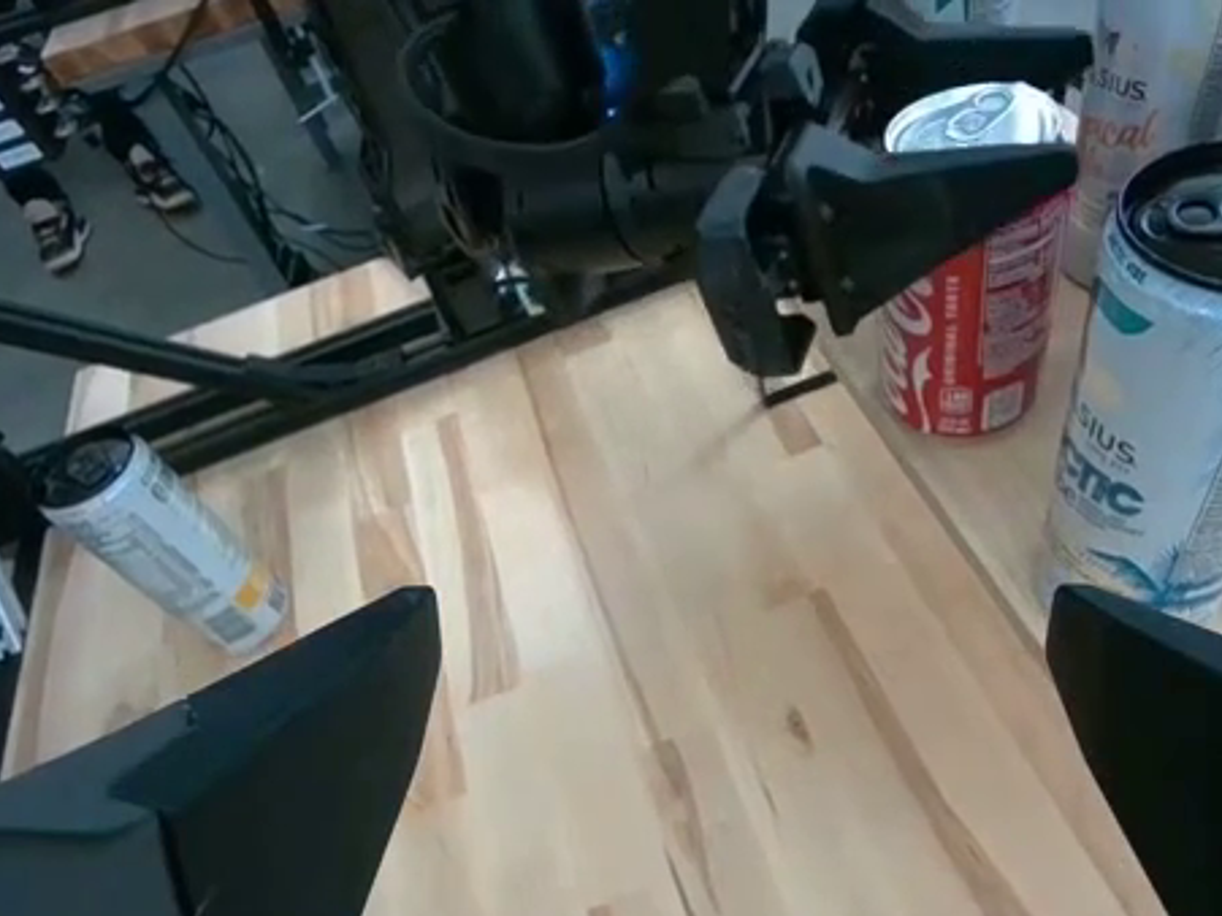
In this image, is the slim white can at (117, 500) narrower than 0.13 m? -> Yes.
Guess the length of the slim white can at (117, 500). Answer in m. -> 0.153
How far is the slim white can at (117, 500) from me, looking through this camera? Answer in m. -> 0.440
